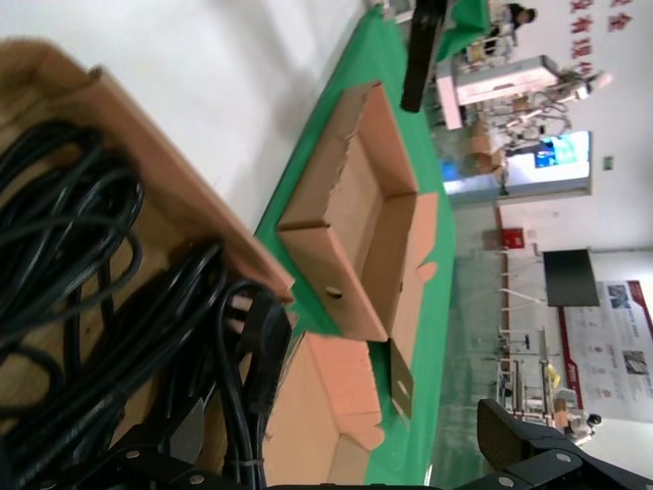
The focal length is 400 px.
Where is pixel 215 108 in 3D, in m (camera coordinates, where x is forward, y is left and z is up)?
(0.326, 0.092, 0.113)

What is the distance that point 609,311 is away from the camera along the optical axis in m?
4.21

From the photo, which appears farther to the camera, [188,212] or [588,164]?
[588,164]

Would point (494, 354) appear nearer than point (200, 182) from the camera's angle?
No

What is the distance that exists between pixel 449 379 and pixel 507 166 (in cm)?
308.6

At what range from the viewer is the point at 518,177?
4805 millimetres

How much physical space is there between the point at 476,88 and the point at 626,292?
273.8 centimetres

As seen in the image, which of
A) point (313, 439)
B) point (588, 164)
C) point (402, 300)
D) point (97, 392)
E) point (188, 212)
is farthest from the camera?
point (588, 164)

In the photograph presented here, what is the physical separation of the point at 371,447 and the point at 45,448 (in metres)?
0.33

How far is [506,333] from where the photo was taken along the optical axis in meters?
4.24

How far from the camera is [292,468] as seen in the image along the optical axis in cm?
30.0

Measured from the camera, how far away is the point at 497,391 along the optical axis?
3.74 meters

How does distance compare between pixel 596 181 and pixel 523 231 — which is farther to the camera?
pixel 523 231

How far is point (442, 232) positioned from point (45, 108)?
2.539 ft

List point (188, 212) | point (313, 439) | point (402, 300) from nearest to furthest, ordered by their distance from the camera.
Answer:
point (188, 212) → point (313, 439) → point (402, 300)

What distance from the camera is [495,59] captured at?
4.33 meters

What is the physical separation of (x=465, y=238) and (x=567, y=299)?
1.52 metres

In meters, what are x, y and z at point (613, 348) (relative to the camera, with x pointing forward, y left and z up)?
(3.977, -2.871, -1.029)

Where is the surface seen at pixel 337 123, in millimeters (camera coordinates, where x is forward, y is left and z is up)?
(438, -10, 135)

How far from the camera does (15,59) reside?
0.17 metres

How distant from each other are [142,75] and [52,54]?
3.71 inches

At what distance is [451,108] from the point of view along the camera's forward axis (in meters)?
4.28

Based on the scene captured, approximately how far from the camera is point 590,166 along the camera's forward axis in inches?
173.57
